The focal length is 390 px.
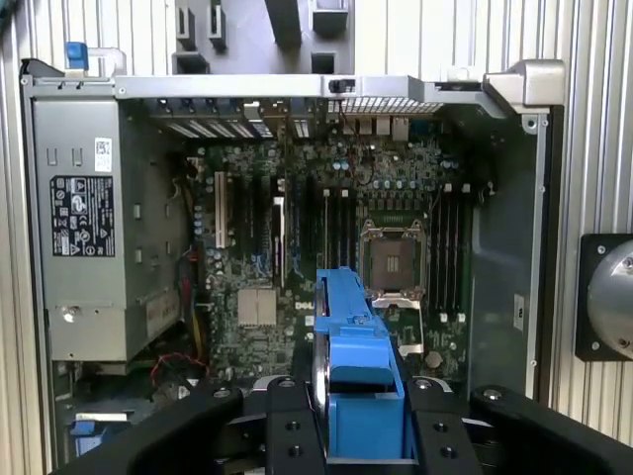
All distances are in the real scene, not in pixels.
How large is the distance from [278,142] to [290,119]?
9.5 centimetres

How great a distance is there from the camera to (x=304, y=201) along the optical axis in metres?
0.445

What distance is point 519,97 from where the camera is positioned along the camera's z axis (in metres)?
0.294

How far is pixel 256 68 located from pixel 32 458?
0.566m

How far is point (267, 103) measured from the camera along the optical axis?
32.9 centimetres

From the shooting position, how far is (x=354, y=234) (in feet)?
1.465

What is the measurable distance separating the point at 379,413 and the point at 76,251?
0.291 metres

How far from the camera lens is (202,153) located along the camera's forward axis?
442mm

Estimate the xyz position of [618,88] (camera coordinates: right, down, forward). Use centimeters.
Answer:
(35.7, -18.2, 45.8)

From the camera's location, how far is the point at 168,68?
45.7cm

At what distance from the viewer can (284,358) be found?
0.464 m

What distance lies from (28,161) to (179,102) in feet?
0.413

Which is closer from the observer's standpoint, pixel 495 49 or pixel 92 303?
pixel 92 303

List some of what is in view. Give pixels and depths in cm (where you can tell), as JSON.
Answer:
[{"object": "bare socket", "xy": [393, 262], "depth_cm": 45.0}, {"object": "board", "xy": [296, 248]}]

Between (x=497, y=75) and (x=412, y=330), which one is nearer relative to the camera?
(x=497, y=75)

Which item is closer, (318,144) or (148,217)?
(148,217)

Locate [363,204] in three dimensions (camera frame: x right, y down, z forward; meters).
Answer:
(0.052, -0.043, 0.444)

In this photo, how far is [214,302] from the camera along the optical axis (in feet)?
1.502
